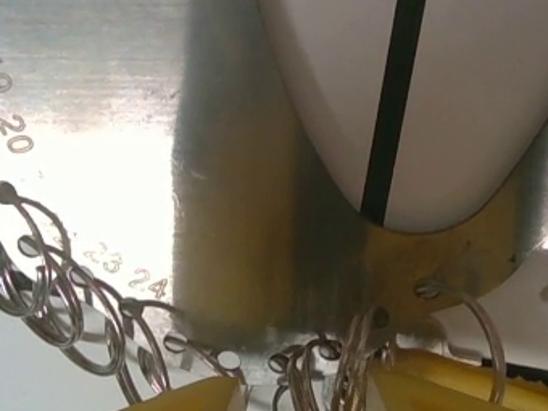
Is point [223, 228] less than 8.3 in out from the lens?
Yep
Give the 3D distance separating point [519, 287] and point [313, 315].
1.4 in
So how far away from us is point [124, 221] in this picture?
4.3 in
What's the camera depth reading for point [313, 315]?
4.4 in
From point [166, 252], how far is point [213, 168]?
0.7 in
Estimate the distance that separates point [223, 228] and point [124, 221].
0.7 in
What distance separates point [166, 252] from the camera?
4.4 in
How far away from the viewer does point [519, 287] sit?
4.0 in
